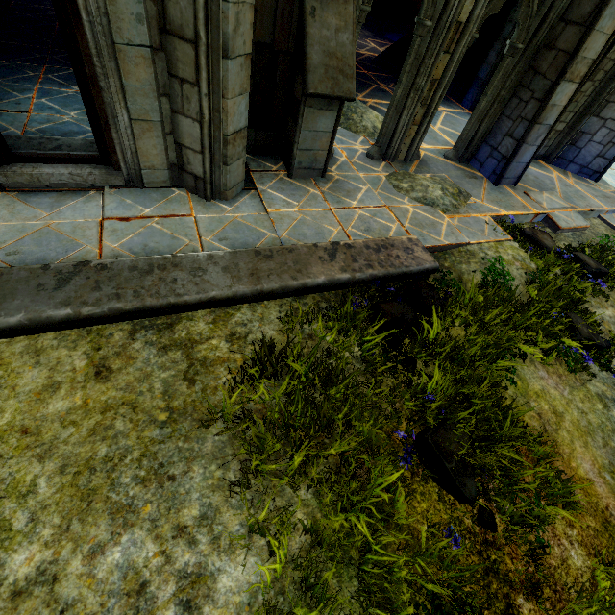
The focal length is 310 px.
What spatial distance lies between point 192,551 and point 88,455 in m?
1.05

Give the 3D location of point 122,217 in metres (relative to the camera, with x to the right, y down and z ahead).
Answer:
(-2.38, -1.16, 3.95)

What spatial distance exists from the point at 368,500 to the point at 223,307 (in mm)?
2426

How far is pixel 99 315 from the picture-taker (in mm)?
2973

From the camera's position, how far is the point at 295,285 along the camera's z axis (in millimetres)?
3695

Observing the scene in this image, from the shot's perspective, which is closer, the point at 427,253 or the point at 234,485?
the point at 234,485

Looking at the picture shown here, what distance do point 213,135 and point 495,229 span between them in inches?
198

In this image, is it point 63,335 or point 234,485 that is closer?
point 234,485

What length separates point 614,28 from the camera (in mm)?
5281

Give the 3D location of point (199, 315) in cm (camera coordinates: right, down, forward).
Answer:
(-122, 9, 346)

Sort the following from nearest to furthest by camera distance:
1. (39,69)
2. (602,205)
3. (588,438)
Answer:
(588,438)
(39,69)
(602,205)

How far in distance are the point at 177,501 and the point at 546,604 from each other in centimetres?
296

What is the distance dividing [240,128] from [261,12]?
5.09ft

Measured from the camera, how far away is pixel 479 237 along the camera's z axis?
5.43m

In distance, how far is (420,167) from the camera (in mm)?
6738

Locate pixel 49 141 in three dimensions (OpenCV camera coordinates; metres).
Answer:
(-3.64, -2.34, 4.34)

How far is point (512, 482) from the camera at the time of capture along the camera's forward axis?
9.39ft

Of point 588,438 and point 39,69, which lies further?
point 39,69

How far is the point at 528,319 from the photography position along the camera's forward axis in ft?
14.5

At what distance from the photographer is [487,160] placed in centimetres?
707

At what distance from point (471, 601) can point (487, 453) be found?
1244 mm

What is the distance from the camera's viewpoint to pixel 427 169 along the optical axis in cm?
675

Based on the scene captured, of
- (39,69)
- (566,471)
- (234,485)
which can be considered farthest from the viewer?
(39,69)
